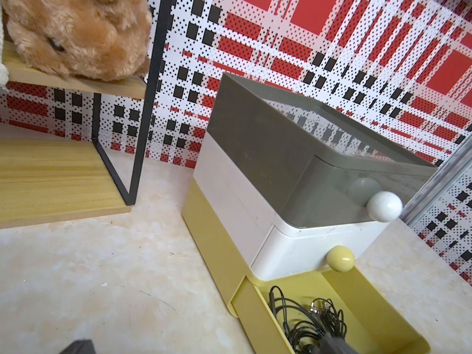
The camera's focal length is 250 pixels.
Prompt: To sit in the horizontal centre of the image, should the white knob @ (x=384, y=205) move right or left? Return JSON.
Response: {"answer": "left"}

Prompt: Is the yellow knob @ (x=341, y=257) more than 10 millimetres wide from edge to edge? Return JSON.
Response: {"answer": true}

Prompt: what sideways direction should the yellow knob @ (x=341, y=257) move in to be centred in the image horizontally? Return JSON.
Response: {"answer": "left"}

